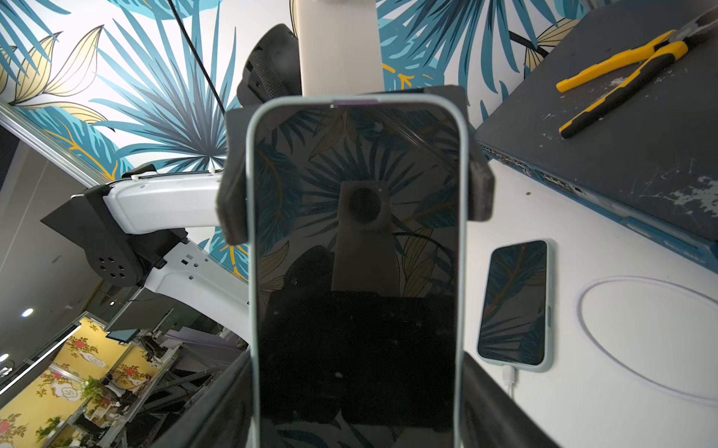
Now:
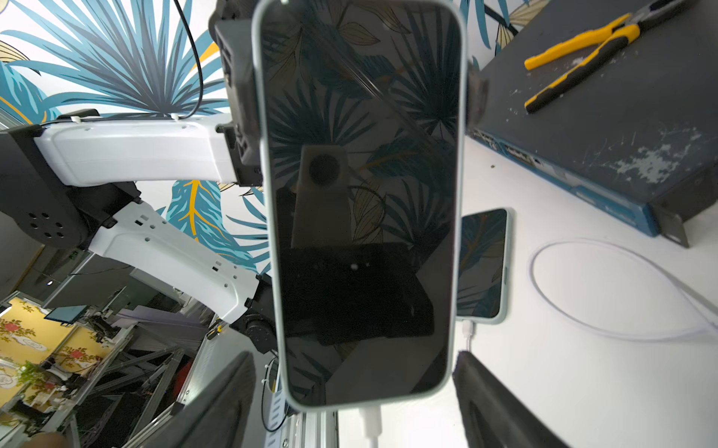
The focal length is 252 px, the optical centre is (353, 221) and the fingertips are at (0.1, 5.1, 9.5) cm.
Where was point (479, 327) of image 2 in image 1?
[522, 375]
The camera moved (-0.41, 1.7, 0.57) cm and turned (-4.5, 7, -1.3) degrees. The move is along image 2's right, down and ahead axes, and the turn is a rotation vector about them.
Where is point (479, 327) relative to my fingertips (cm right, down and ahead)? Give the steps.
Match in image 1: (522, 375)
Lens distortion: small, but non-square pixels can throw off triangulation
Depth by eye: about 27.8 cm
Right of the camera: about 13.9 cm
Down from the camera: about 11.0 cm
From the fingertips = (right, down, depth) - fingertips = (13.9, 11.0, 27.8) - (0.1, 5.1, 9.5) = (13.8, 5.9, 18.3) cm
Between the fingers? no
